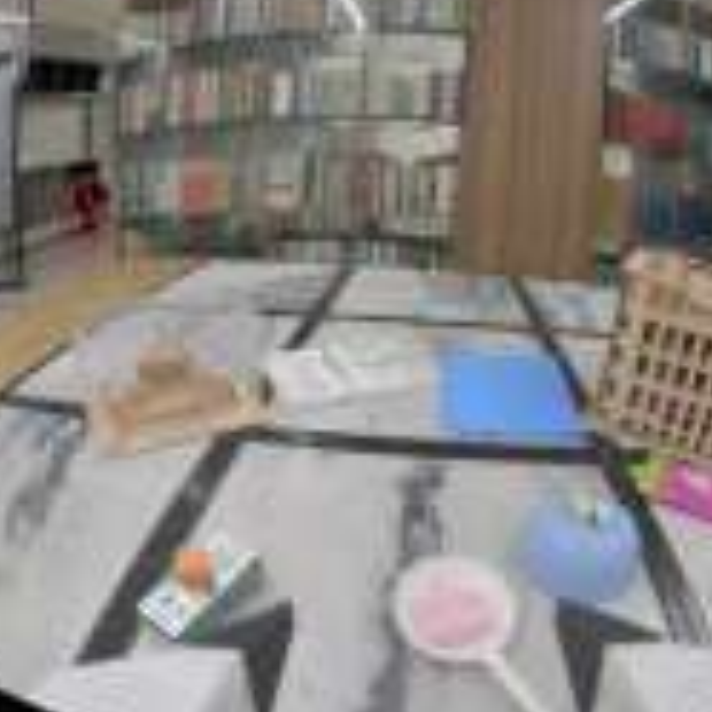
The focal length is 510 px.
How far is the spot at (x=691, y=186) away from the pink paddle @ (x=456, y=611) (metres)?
About 2.650m.
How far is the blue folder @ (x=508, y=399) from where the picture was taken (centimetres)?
Somewhere near 85.0cm.
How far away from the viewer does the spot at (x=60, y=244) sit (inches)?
The camera is 209.3in from the spot at (x=60, y=244).
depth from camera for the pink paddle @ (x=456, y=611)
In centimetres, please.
Maybe 39.4cm.
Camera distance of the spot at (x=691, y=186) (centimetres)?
Depth: 211.0cm.
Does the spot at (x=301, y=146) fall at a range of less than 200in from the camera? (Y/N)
Y
